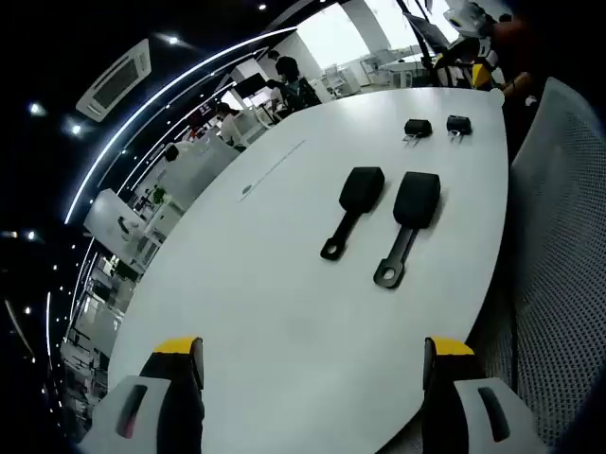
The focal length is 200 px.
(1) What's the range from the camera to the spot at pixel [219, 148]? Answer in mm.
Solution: It's roughly 1044 mm from the lens.
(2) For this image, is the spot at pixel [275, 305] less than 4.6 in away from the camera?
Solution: No
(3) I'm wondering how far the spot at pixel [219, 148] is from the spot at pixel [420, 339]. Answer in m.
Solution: Estimated: 1.294 m.
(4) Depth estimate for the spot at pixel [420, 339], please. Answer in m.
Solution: 0.167 m.
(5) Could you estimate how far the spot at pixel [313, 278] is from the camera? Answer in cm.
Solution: It's 27.4 cm away.
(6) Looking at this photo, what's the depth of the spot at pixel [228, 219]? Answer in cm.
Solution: Close to 50.4 cm.
